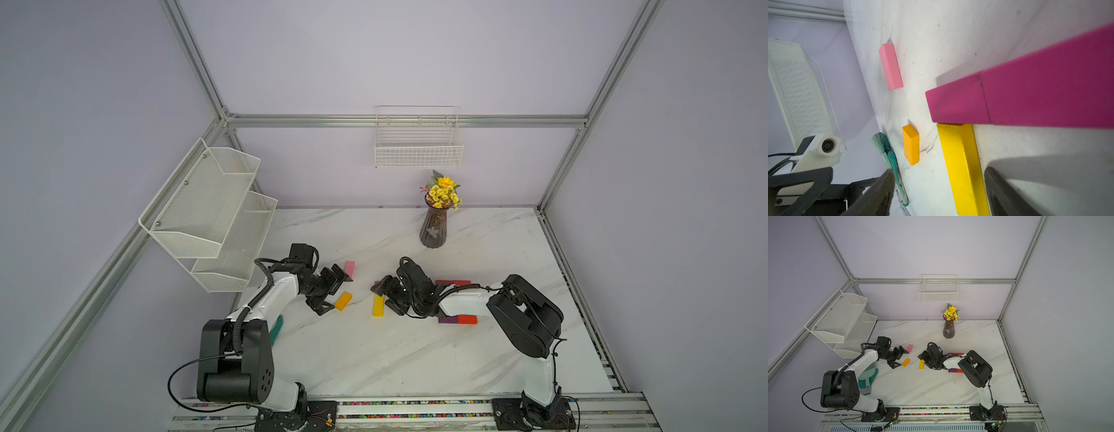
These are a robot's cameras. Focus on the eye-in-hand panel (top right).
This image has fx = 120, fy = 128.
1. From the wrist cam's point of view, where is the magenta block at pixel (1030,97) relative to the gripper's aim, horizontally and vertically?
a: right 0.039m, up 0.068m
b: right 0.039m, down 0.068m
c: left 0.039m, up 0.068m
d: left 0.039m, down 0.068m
a
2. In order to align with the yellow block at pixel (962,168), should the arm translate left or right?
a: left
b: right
b
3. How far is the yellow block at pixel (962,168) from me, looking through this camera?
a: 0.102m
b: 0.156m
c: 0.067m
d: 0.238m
a
